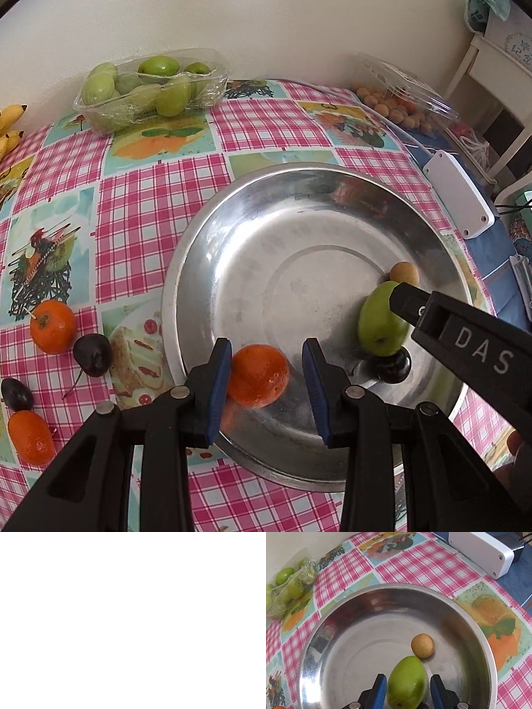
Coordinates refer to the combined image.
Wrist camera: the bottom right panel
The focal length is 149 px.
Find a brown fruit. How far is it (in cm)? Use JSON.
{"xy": [422, 645], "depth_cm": 15.0}
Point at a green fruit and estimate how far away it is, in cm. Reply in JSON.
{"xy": [406, 685], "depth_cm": 11.3}
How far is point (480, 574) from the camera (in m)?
0.189
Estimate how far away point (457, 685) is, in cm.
14.6
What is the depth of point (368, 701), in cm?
8.2
